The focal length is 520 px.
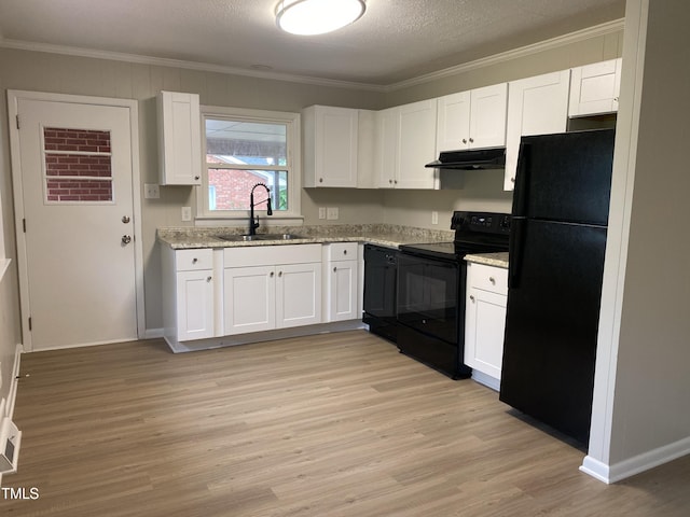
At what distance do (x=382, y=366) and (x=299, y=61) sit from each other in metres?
2.53

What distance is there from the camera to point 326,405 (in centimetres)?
312

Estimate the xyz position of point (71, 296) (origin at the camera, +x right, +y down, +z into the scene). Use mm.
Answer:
(-2169, 304, 4129)

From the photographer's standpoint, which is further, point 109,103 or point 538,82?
point 109,103

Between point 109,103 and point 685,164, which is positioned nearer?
point 685,164

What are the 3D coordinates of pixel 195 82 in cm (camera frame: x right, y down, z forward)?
(-126, -148, 438)

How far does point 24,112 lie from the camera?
384 cm

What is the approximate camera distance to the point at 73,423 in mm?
2832

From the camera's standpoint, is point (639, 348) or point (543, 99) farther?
point (543, 99)

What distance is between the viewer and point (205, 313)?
4.04 metres

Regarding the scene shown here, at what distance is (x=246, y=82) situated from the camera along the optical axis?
15.1ft

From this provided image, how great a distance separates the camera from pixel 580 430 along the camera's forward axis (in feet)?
8.40

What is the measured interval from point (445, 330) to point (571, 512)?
159 centimetres

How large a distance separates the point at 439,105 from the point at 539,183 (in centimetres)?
168

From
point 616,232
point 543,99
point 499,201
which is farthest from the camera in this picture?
point 499,201

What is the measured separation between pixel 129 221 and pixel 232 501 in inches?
110

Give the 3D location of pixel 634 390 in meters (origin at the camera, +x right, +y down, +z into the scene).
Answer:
(1.32, 0.60, 2.38)

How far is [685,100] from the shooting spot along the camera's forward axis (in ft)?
7.52

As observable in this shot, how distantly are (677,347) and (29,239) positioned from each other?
14.1ft

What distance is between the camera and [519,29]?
3.33 metres

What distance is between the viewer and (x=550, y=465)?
8.07 feet

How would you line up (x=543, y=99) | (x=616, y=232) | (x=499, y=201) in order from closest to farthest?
(x=616, y=232)
(x=543, y=99)
(x=499, y=201)

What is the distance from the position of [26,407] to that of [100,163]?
1957mm
